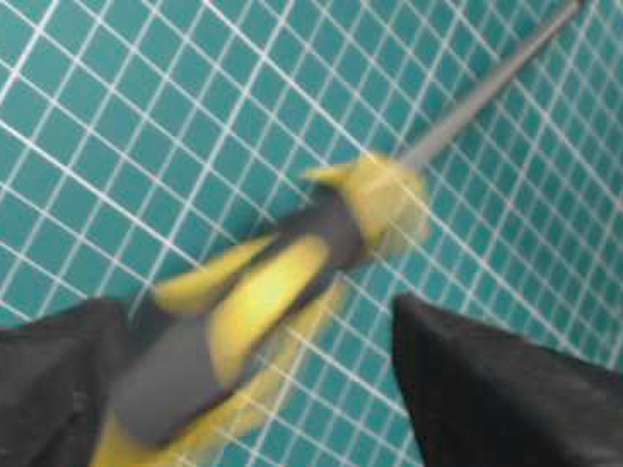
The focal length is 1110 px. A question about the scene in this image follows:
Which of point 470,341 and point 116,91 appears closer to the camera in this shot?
point 470,341

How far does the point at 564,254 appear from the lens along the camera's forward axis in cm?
34.6

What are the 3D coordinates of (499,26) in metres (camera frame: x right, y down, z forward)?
(0.051, -0.057, 0.312)

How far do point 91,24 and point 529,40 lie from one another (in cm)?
14.1

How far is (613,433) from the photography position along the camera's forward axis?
0.089 m

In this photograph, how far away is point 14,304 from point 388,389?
116 millimetres

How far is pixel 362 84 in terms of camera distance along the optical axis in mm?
275

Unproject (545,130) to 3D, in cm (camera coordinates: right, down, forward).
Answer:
(6.8, -3.0, 33.2)

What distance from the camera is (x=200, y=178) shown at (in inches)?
9.50

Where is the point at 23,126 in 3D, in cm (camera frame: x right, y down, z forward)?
(-5.5, -2.0, 20.9)

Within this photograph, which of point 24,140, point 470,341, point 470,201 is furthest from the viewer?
point 470,201

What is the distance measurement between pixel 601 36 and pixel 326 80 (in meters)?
0.121

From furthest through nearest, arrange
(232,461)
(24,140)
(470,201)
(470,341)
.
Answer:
(470,201)
(232,461)
(24,140)
(470,341)

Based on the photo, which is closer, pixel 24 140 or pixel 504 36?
pixel 24 140

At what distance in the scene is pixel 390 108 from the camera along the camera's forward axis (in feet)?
0.929

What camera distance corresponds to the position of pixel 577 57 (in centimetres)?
34.0

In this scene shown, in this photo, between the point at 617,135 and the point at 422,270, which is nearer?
the point at 422,270

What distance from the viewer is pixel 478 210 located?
31.3cm

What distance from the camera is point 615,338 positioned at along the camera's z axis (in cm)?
37.2

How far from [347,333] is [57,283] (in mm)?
87

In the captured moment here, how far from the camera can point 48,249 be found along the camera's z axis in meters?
0.215

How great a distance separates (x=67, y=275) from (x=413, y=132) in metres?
0.109

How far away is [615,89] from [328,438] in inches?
6.09
